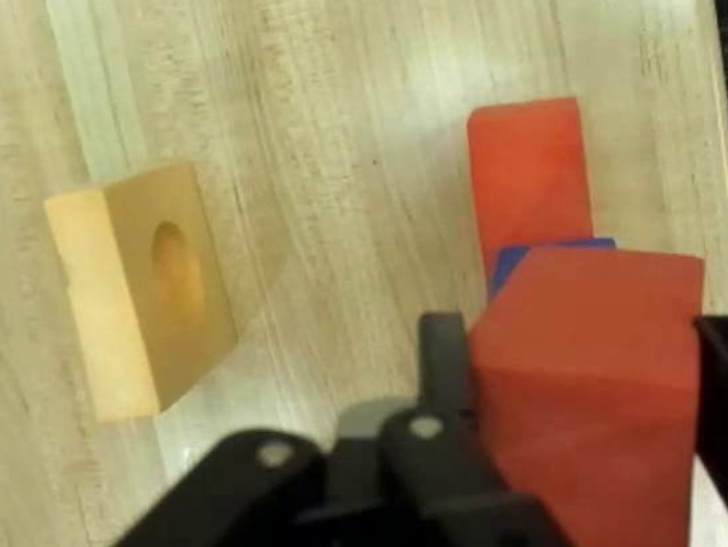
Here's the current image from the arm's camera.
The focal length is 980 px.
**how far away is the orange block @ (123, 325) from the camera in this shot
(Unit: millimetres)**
About 309 mm from the camera.

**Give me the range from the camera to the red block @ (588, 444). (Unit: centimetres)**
It's 16 cm away.

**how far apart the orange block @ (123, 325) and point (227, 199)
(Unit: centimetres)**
About 8 cm, straight-line.

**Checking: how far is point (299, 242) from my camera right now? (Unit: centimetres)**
The camera is 37 cm from point (299, 242).

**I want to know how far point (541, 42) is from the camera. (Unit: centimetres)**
It's about 34 cm away.

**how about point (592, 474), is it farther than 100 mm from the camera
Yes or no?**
Yes.

